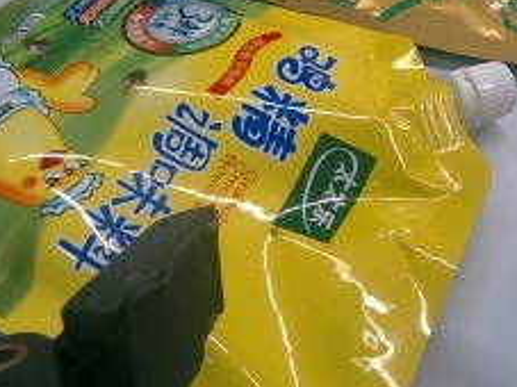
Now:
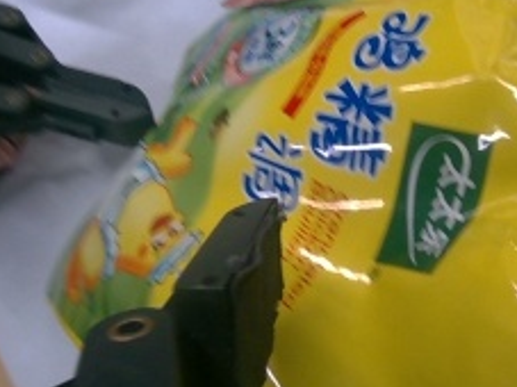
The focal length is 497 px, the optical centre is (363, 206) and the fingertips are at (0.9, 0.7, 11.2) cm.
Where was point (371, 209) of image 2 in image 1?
[274, 185]
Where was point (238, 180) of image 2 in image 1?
[148, 136]
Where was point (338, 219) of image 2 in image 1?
[243, 187]
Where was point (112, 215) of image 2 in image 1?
out of view
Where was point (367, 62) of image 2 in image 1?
[288, 77]
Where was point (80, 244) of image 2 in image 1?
out of view
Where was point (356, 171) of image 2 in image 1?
[268, 155]
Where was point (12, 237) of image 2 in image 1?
out of view
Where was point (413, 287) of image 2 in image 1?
[306, 248]
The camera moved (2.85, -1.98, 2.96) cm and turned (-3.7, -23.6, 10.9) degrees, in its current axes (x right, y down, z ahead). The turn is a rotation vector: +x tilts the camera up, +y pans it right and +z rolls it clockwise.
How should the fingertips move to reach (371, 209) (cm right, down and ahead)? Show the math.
Same point in image 1: (274, 185)
Lens distortion: small
Corrected for the turn = (274, 185) rotated by (3.7, 23.6, -10.9) degrees = (475, 150)
Disparity in x = 475 − 371 = 104 px
Pixels from centre = 475 − 363 = 112 px
Depth = (focal length × move right − pixels from centre × move ahead) ÷ disparity = (497 × 2.85 − 112 × 2.96) ÷ 104 = (1416.45 − 331.52) ÷ 104 = 1084.93 ÷ 104 = 10.4 cm
Right of the camera = (x − centre x) × depth ÷ focal length = (371 − 363) × 10.4 ÷ 497 = 0.2 cm
Down from the camera = (y − centre y) × depth ÷ focal length = (209 − 206) × 10.4 ÷ 497 = 0.1 cm
Offset = (right, down, depth) − fingertips = (0.2, 0.1, 10.4) − (0.9, 0.7, 11.2) = (-0.7, -0.6, -0.8) cm
Between the fingers? yes
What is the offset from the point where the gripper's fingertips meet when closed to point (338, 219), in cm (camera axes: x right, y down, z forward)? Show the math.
Same point in image 1: (243, 187)
Lens distortion: small
Corrected for the turn = (243, 187) rotated by (3.7, 23.6, -10.9) degrees = (445, 158)
Disparity in x = 445 − 338 = 107 px
Pixels from centre = 445 − 363 = 82 px
Depth = (focal length × move right − pixels from centre × move ahead) ÷ disparity = (497 × 2.85 − 82 × 2.96) ÷ 107 = (1416.45 − 242.72) ÷ 107 = 1173.73 ÷ 107 = 11.0 cm
Right of the camera = (x − centre x) × depth ÷ focal length = (338 − 363) × 11.0 ÷ 497 = -0.6 cm
Down from the camera = (y − centre y) × depth ÷ focal length = (219 − 206) × 11.0 ÷ 497 = 0.3 cm
Offset = (right, down, depth) − fingertips = (-0.6, 0.3, 11.0) − (0.9, 0.7, 11.2) = (-1.5, -0.4, -0.2) cm
Between the fingers? yes
